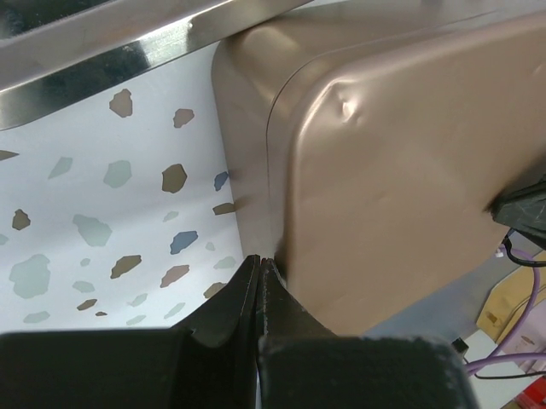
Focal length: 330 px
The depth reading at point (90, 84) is 0.111 metres.
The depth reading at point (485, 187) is 0.178 metres.
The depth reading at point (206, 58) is 0.132 metres.
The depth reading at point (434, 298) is 0.467 metres.
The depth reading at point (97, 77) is 0.110 metres.
